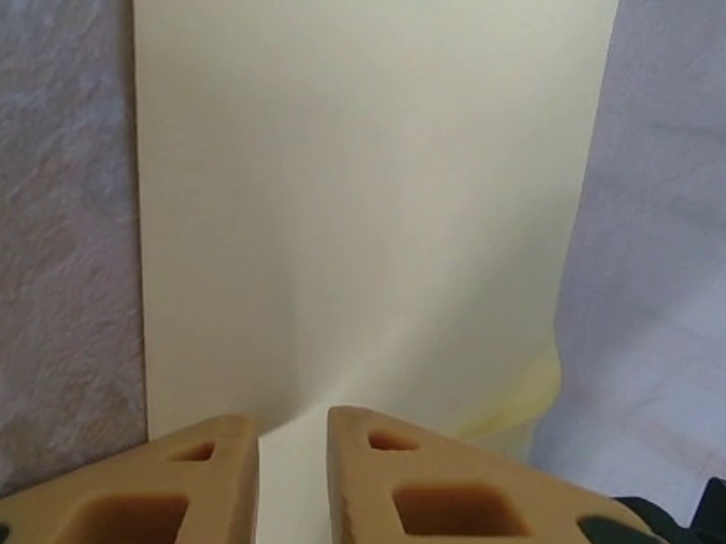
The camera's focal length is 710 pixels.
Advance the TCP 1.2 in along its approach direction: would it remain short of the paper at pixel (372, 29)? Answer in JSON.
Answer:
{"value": false}
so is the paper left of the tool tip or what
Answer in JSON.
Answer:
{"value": false}
